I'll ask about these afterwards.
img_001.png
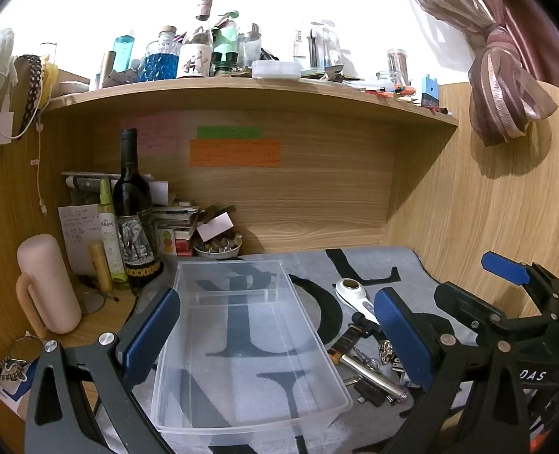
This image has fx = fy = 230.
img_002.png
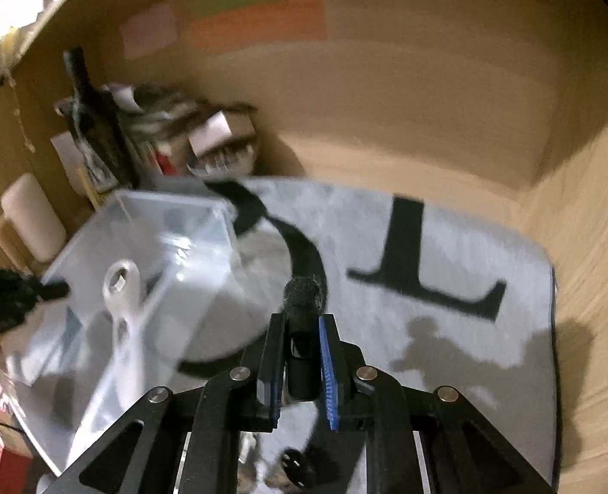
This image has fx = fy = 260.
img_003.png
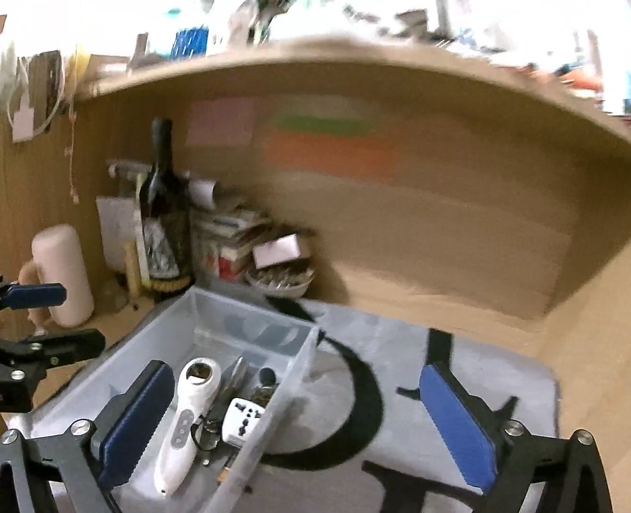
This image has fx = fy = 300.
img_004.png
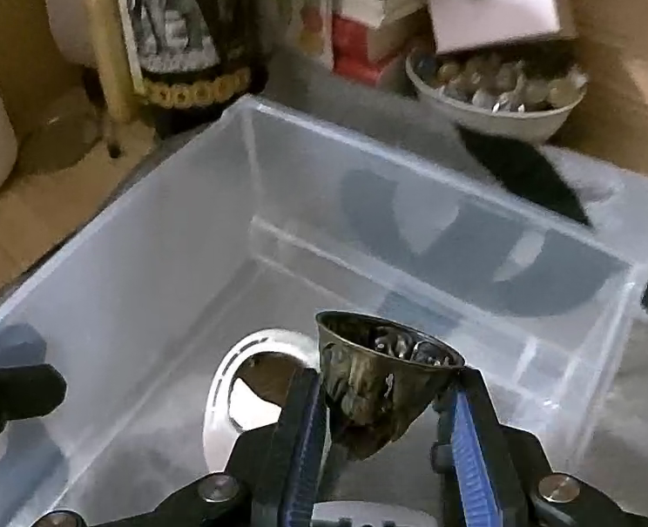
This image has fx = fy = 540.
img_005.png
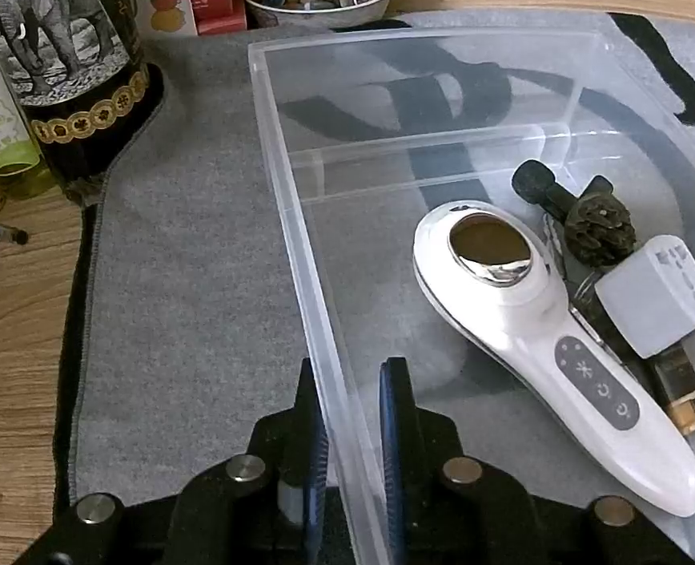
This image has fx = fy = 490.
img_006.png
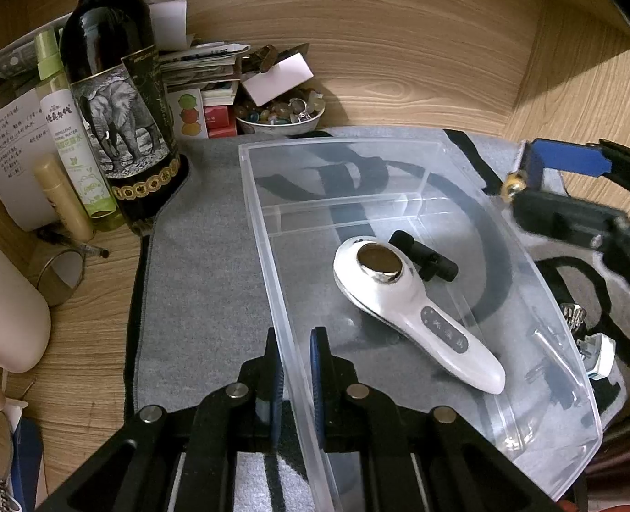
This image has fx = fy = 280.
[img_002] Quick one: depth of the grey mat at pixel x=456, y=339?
The camera sees the grey mat at pixel x=456, y=339 at a depth of 0.199 meters.
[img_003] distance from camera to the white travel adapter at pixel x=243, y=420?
Along the camera's viewing axis, the white travel adapter at pixel x=243, y=420 is 0.217 meters out.
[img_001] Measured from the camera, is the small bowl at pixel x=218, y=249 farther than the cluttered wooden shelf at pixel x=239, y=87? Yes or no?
yes
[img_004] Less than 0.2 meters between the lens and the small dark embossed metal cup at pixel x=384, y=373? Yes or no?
yes
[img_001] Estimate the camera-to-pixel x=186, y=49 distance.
The range from the camera to pixel x=186, y=49 is 0.252 meters.
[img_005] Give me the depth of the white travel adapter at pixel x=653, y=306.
Relative to the camera, the white travel adapter at pixel x=653, y=306 sits at a depth of 0.150 meters.
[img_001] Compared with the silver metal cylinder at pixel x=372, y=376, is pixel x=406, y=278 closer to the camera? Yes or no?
no
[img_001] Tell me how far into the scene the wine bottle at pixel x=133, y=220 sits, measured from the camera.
The wine bottle at pixel x=133, y=220 appears at a camera distance of 0.314 meters.
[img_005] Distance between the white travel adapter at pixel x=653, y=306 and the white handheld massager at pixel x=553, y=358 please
The direct distance between the white travel adapter at pixel x=653, y=306 and the white handheld massager at pixel x=553, y=358 works out to 0.042 meters.
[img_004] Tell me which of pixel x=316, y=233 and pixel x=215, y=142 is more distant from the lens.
Given pixel x=316, y=233 and pixel x=215, y=142, the farther one from the lens is pixel x=316, y=233.
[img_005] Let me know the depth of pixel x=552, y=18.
Seen from the camera, pixel x=552, y=18 lies at a depth of 0.335 meters.
